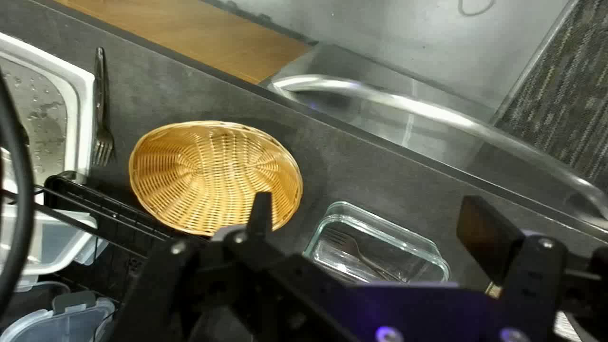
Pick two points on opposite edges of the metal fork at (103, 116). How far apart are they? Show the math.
Physical size ≈ 14.4 cm
Edge pixels: (102, 166), (105, 69)
Size in the image = sqrt((105 - 102)^2 + (166 - 69)^2) = 97 px
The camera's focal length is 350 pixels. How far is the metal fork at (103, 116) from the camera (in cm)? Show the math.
Distance = focal length * physical size / size in the image = 350 * 14.4 / 97 = 52.0 cm
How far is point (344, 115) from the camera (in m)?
0.465
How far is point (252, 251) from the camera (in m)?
0.107
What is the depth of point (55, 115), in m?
0.498
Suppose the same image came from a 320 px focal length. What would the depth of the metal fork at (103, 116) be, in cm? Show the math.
Distance = focal length * physical size / size in the image = 320 * 14.4 / 97 = 47.5 cm
